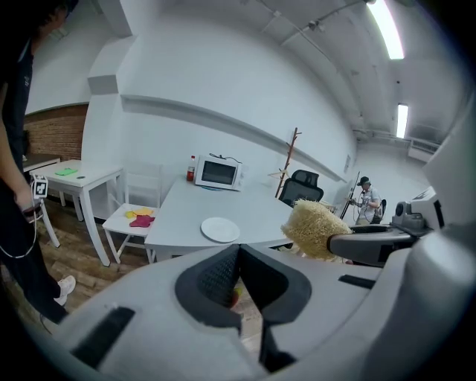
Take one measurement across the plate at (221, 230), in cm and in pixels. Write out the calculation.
True size ≈ 15.7 cm
Edges: (201, 223), (239, 236)
Apparent size = sqrt((239 - 201)^2 + (236 - 223)^2) = 40 px
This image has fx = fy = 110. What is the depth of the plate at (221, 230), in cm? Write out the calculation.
Distance = focal length * true size / apparent size = 110 * 15.7 / 40 = 43.2 cm
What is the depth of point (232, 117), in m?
1.11
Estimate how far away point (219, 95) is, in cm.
97.6
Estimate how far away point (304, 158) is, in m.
1.89
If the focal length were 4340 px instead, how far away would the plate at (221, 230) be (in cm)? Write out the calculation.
Distance = focal length * true size / apparent size = 4340 * 15.7 / 40 = 1703.5 cm
